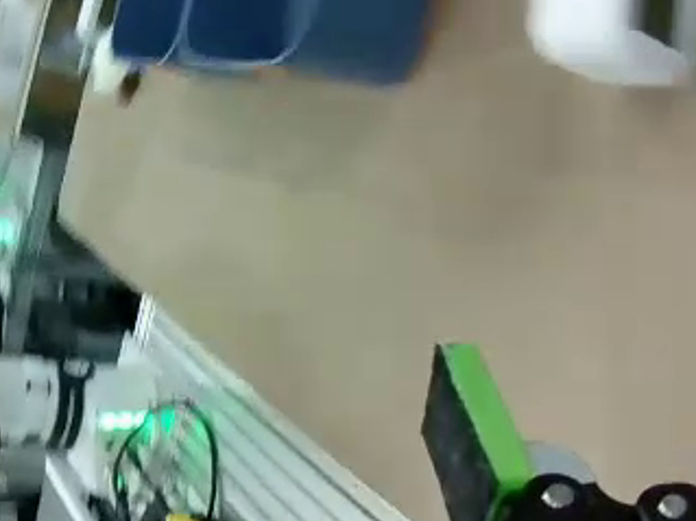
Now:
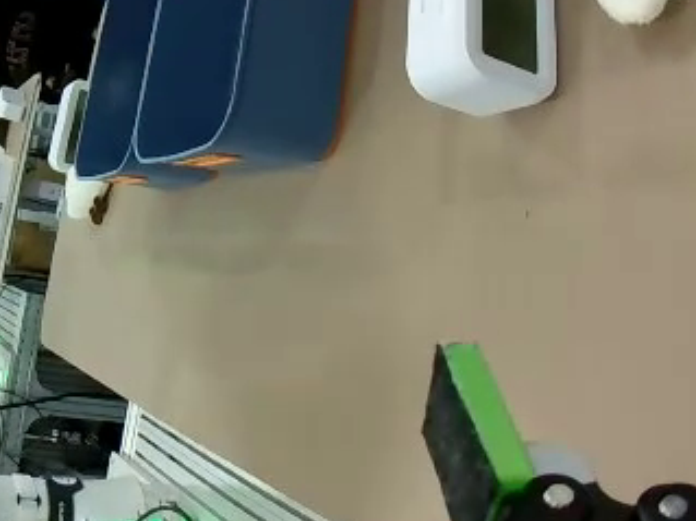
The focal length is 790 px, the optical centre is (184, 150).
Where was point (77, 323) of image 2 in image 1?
[97, 211]
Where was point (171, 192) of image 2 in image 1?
[217, 83]
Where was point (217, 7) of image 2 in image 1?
out of view
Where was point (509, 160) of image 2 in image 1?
[628, 138]
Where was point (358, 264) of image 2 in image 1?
[432, 214]
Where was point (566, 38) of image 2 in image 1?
out of view
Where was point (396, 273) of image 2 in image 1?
[476, 234]
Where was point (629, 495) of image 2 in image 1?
out of view
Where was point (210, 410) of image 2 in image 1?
[244, 334]
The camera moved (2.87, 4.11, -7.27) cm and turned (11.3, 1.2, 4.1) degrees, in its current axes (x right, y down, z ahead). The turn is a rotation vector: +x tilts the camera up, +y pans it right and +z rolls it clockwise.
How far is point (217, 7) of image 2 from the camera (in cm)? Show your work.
In image 1: out of view, so can't triangulate
Depth ≈ 75.0 cm
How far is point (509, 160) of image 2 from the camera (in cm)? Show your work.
In image 1: (628, 138)
Lens distortion: too large to triangulate
Depth ≈ 41.4 cm
